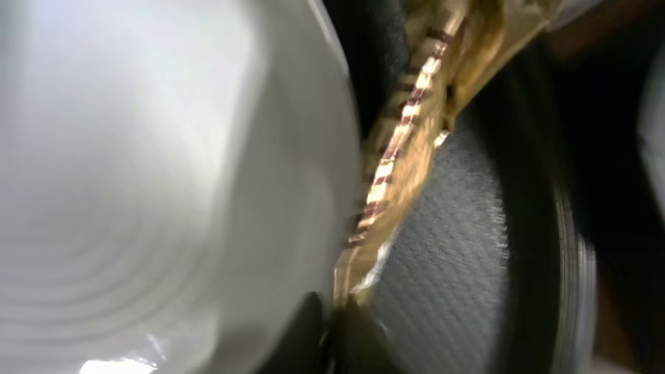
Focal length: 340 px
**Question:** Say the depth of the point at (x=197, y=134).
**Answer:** 103mm

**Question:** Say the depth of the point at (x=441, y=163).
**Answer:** 116mm

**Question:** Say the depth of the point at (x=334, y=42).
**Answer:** 101mm

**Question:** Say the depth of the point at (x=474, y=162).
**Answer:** 117mm

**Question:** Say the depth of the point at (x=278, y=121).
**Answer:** 105mm

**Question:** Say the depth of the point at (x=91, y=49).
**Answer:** 93mm

